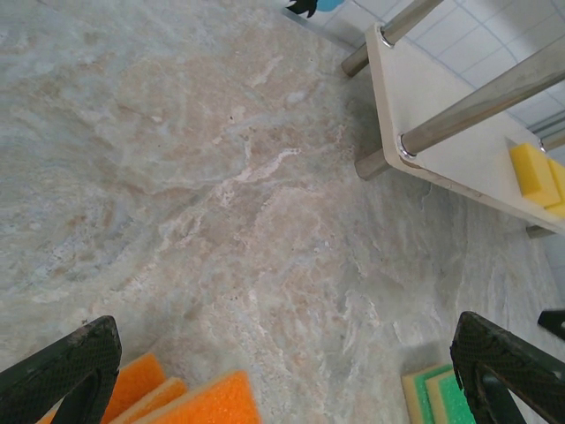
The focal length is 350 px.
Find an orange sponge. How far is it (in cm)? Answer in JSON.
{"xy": [224, 401], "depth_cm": 17.9}
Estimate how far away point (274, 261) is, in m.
0.30
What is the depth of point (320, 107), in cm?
41.1
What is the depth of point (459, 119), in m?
0.31
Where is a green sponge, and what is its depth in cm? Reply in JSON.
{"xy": [418, 405], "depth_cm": 32.6}
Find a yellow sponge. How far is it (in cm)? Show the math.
Location: (538, 189)
Edge pixels: (523, 144), (544, 205)
Apparent size = √((544 − 523)² + (205 − 144)²) = 65 px
Physical size ≈ 10.1 cm
Depth = focal length × physical size ÷ apparent size = 350 × 10.1 ÷ 65 = 54.4 cm
